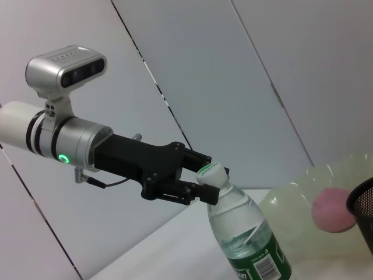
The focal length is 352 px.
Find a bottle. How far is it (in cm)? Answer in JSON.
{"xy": [248, 239], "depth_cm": 37.2}
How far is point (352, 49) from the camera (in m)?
0.47
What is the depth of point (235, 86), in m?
0.69
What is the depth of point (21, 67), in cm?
82.0
